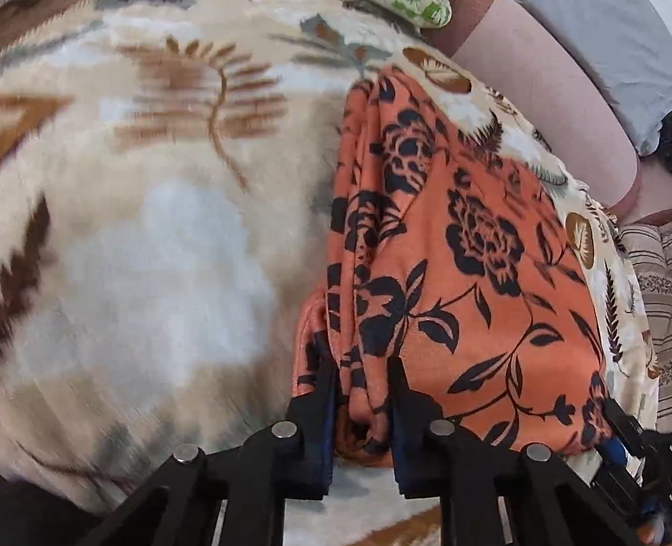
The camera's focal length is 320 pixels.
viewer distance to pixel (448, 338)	14 centimeters
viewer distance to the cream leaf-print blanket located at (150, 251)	12 centimeters
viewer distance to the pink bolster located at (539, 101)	51 centimeters
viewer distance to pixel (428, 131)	19 centimeters
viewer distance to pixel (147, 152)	14 centimeters
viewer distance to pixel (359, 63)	29 centimeters
